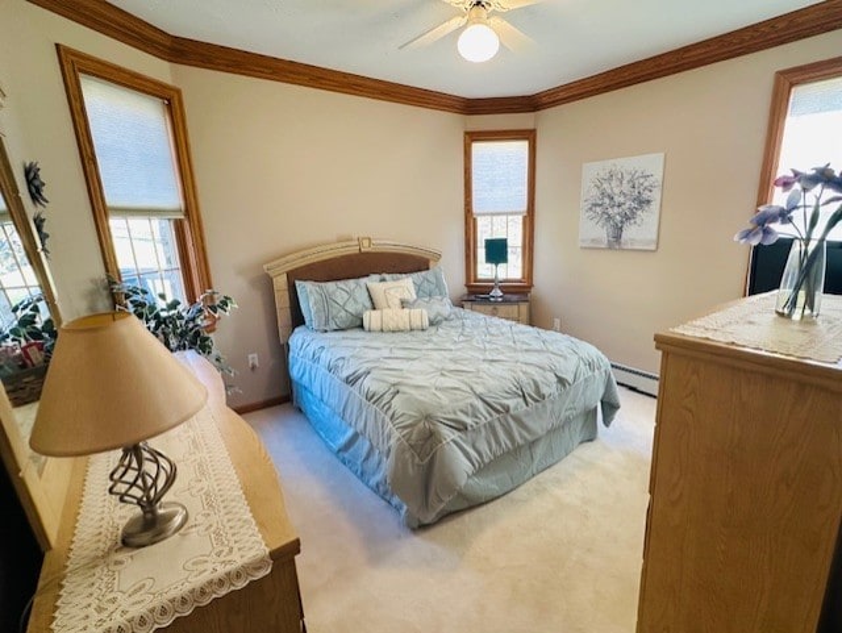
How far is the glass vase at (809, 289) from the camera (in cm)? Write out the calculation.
Endpoints: (812, 240), (797, 320)
Real size ≈ 21.7 cm
Size in the image = √((812 - 797)² + (320 - 240)²) = 81 px
Focal length ≈ 400 px
Depth = focal length × real size / size in the image = 400 × 21.7 / 81 = 107.2 cm
